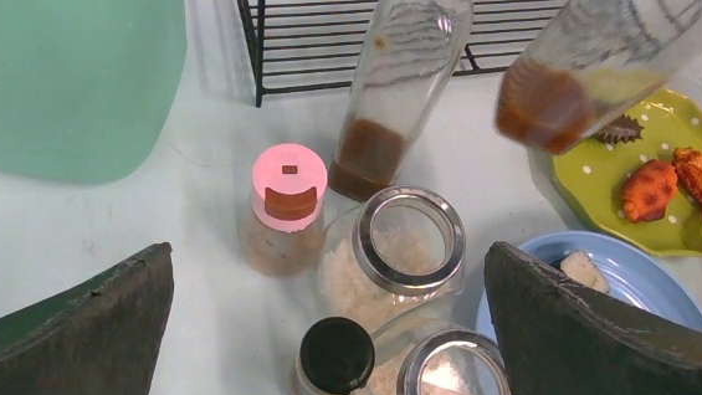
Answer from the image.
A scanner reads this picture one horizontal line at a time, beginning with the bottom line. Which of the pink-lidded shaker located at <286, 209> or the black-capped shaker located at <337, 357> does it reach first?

the black-capped shaker

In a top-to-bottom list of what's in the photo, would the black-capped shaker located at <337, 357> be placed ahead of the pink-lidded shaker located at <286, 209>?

no

